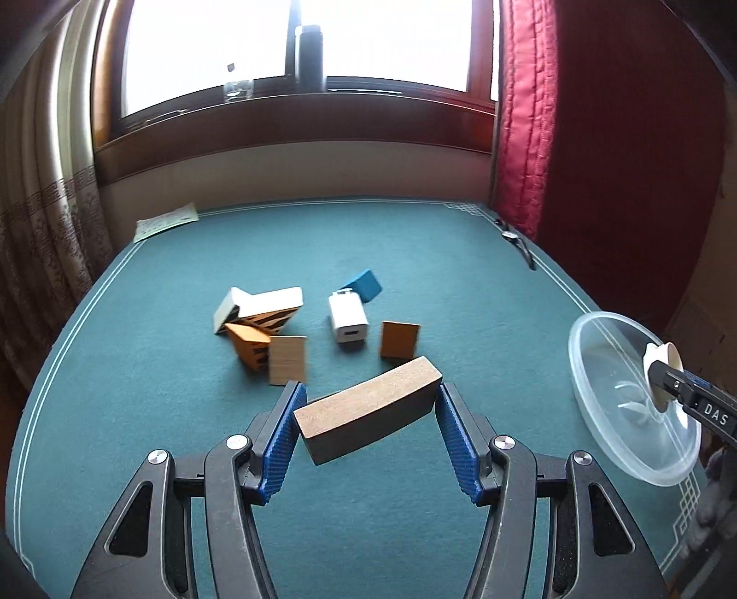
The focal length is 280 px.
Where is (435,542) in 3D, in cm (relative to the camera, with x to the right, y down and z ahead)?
(4.0, 13.5, 12.3)

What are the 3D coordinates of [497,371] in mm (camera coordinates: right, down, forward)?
(113, 52, 227)

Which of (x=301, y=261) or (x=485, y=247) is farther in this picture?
(x=485, y=247)

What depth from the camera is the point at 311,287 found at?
306 mm

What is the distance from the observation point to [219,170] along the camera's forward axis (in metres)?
0.501

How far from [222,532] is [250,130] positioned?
64.3cm

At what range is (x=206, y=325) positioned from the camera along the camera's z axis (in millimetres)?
250

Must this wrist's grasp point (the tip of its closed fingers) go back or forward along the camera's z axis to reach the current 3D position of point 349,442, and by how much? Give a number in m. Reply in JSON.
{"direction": "back", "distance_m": 0.028}

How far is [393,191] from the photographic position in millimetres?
606

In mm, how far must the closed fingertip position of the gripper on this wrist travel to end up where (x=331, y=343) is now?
120

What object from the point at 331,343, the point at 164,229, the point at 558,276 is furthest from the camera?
the point at 164,229

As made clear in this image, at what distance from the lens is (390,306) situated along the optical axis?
288mm

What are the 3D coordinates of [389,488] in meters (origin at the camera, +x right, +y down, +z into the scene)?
(0.013, 0.109, 0.152)

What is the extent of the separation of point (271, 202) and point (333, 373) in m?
0.434

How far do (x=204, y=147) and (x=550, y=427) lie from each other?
731mm

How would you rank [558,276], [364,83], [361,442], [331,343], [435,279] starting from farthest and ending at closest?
[364,83], [558,276], [435,279], [331,343], [361,442]

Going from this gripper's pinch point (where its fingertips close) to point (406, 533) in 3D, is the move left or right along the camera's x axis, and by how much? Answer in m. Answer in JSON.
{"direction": "right", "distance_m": 0.023}

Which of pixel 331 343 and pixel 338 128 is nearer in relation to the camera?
pixel 331 343

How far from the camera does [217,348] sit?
0.229m

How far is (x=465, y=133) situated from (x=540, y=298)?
46.5cm

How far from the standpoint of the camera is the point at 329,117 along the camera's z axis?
19.19 inches

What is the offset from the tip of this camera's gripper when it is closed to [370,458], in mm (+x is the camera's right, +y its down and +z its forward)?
(1, 60, 37)

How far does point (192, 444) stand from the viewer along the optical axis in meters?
0.157

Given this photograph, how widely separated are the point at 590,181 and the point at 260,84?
2.385 feet

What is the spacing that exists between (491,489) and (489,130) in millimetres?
740

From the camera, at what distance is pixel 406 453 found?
17.1cm
